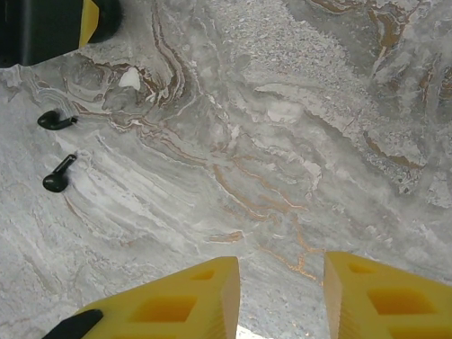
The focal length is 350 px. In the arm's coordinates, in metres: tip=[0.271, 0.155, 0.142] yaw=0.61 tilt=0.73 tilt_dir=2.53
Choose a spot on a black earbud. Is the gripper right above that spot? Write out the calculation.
Black earbud: at (48, 120)
Going straight down, the gripper lands at: (342, 239)
Gap right in the picture ≈ -0.236 m
Gap up in the picture ≈ 0.093 m
Picture right, in the arm's axes = (cos(yaw), sin(yaw)) = (cos(0.61), sin(0.61)) = (0.820, 0.573)
Picture up, in the arm's axes = (-sin(yaw), cos(yaw)) = (-0.573, 0.820)
Move = gap right × picture right + gap up × picture up = -0.236 × (0.820, 0.573) + 0.093 × (-0.573, 0.820) = (-0.247, -0.059) m
Goal = tip + move = (0.271, 0.155) + (-0.247, -0.059) = (0.024, 0.096) m
Length of the move = √((-0.247)² + (-0.059)²) = 0.254 m
Lined up (within 0.02 m)? 0.254 ≥ 0.02, so no
